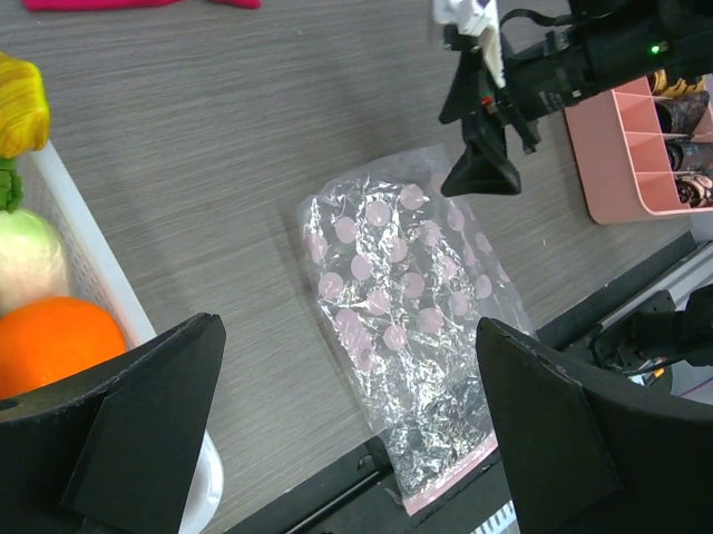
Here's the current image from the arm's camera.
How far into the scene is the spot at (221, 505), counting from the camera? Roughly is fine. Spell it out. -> Thirty-seven centimetres.
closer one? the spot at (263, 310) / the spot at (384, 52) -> The spot at (263, 310).
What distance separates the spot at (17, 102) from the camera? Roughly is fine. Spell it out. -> Twenty-four centimetres.
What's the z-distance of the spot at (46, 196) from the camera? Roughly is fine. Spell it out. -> Twenty-nine centimetres.
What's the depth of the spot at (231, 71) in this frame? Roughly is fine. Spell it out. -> Forty-five centimetres.
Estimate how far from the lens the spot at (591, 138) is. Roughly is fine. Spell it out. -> Sixty-one centimetres.
